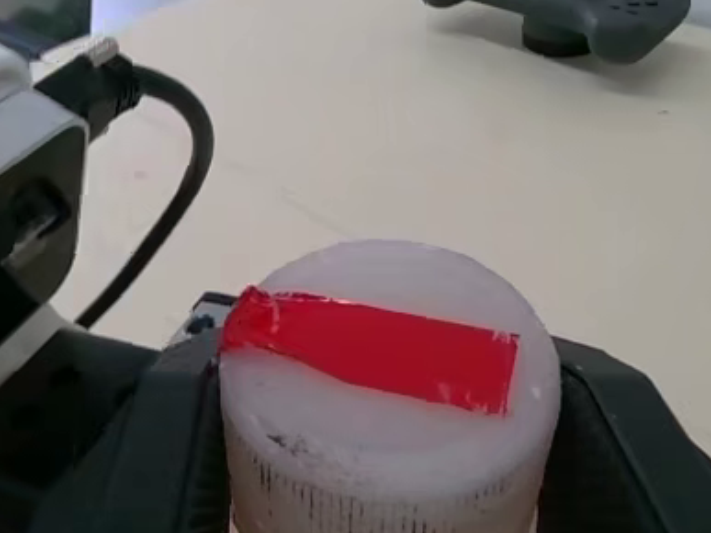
Q: Please determine whether the spot at pixel <2, 522> is closer to the camera than the spot at pixel <351, 508>.
a: No
b: Yes
A: a
Q: Report the depth value at the spot at pixel <76, 76>.
a: 29.1 cm
b: 18.9 cm
c: 8.0 cm
d: 12.3 cm
A: d
Q: What depth would a depth sensor at the camera report for the spot at pixel <368, 430>?
a: 5.1 cm
b: 3.5 cm
c: 7.3 cm
A: c
Q: I'm wondering how far the spot at pixel <351, 508> is from the spot at pixel <451, 342>.
a: 2.1 cm
b: 10.0 cm
c: 4.6 cm
d: 21.9 cm
A: a
Q: Not the pixel distance, the real one: how far is the spot at pixel <368, 430> from the spot at pixel <2, 522>?
a: 3.8 cm
b: 7.6 cm
c: 30.2 cm
d: 15.2 cm
A: b
